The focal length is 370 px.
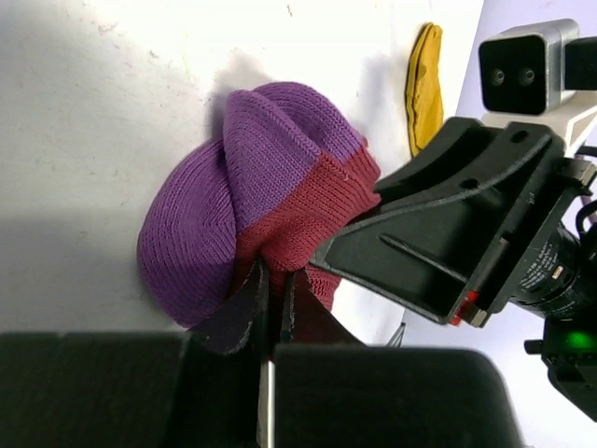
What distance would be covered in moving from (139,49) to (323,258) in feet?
0.32

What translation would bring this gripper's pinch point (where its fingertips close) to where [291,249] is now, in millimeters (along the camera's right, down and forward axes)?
(4, -9, -18)

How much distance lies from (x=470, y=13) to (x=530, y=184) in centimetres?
52.9

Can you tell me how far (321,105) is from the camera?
0.13 meters

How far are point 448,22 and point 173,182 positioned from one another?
1.471 feet

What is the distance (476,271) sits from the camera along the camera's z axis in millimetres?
165

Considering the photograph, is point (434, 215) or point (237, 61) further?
point (434, 215)

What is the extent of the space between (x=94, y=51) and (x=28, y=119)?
24 mm

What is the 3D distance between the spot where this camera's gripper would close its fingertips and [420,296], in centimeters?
7.1

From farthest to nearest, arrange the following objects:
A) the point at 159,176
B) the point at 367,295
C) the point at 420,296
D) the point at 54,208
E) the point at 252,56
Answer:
the point at 367,295 → the point at 420,296 → the point at 252,56 → the point at 159,176 → the point at 54,208

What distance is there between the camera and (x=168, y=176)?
0.12 meters

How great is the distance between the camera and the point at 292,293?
0.11 meters

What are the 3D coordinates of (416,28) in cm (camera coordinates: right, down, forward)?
(10.9, -18.0, 32.9)

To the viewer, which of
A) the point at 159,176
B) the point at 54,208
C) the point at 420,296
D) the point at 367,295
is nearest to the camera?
the point at 54,208

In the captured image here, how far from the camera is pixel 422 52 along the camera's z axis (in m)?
0.33

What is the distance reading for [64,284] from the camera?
101mm

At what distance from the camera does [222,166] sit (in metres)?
0.14

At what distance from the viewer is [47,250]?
0.09 metres

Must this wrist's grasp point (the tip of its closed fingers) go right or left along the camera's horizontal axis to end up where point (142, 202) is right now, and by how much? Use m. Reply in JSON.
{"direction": "left", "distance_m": 0.044}

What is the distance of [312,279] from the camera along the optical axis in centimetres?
14.7

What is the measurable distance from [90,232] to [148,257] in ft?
0.07

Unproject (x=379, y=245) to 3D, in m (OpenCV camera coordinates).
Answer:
(0.036, 0.009, 0.159)

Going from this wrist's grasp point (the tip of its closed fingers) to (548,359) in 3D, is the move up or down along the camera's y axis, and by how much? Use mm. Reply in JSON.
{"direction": "down", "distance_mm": 69}

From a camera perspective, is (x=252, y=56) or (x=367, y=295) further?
(x=367, y=295)

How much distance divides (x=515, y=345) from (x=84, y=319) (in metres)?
0.78

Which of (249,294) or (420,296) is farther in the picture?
(420,296)

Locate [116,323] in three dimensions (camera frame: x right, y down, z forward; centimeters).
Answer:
(-6.0, 3.2, 11.9)
